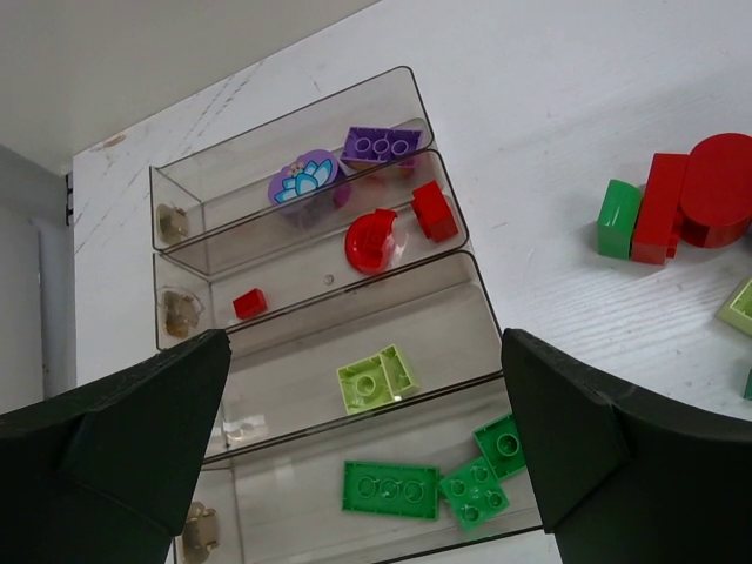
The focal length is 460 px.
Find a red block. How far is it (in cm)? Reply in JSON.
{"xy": [656, 235], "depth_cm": 27.4}
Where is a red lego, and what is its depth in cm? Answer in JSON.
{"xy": [431, 210], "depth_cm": 32.3}
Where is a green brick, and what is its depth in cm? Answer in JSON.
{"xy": [617, 220], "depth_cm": 27.5}
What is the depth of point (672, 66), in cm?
33.9
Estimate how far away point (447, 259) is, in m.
0.286
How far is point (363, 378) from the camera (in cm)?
29.1
